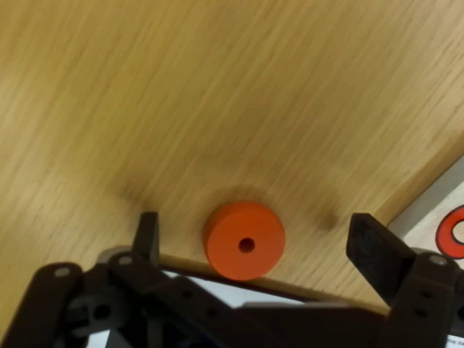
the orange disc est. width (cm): 3.7
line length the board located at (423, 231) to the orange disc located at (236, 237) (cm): 8.5
